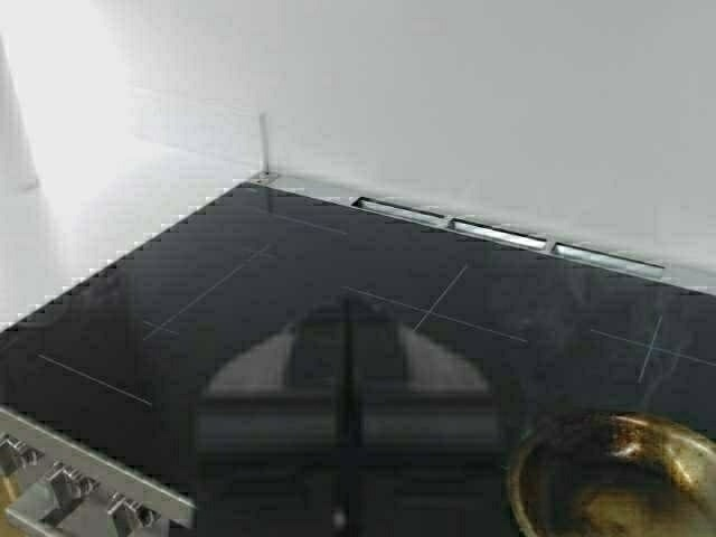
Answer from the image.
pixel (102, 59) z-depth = 47.8 inches
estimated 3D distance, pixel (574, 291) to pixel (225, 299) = 16.2 inches
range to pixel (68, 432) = 27.0 inches
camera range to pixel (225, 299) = 34.4 inches
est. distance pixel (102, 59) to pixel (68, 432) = 29.5 inches
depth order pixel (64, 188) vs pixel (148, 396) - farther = Pixel (64, 188)
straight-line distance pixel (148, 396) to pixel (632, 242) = 24.1 inches
